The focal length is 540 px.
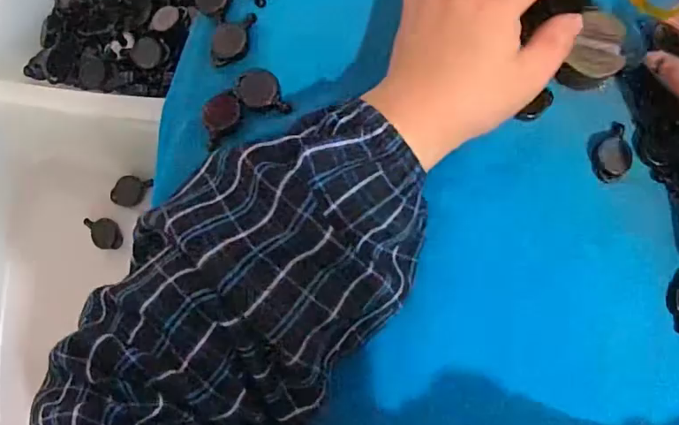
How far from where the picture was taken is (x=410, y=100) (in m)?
0.256

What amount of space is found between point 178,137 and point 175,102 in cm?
2.4

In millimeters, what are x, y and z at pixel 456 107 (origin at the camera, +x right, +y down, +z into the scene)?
(55, -50, 252)

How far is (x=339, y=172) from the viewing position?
245mm

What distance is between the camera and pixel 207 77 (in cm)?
32.6

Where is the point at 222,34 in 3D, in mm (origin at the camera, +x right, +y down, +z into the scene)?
(-78, -111, 329)

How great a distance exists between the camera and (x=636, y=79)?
0.307m

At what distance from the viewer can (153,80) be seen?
1.259 ft

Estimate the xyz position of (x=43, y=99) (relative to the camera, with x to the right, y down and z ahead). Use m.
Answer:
(-0.247, -0.088, 0.390)

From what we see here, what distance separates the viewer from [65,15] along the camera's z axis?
397mm

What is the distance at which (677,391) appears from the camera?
0.906ft

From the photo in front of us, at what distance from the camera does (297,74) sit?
32.6 cm

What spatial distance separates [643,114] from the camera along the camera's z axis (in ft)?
1.002

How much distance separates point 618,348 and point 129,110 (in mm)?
378
